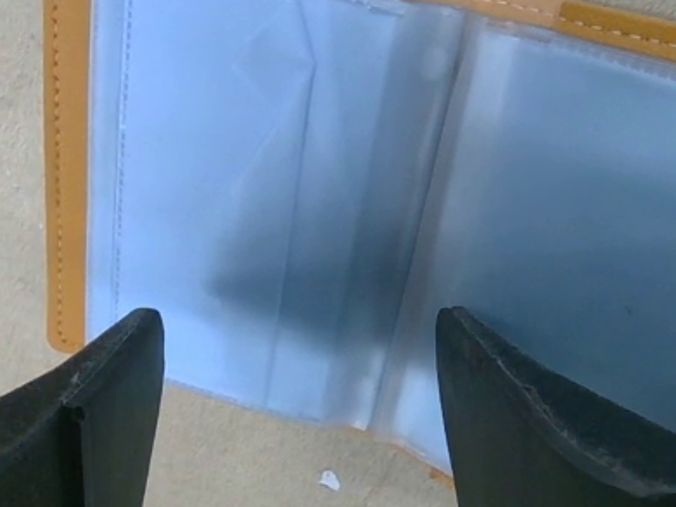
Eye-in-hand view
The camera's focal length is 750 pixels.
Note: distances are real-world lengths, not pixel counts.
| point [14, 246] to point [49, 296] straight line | 1.6 cm |
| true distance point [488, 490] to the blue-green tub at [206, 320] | no blue-green tub visible |
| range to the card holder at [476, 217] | 14.5 cm |
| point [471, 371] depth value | 11.9 cm |
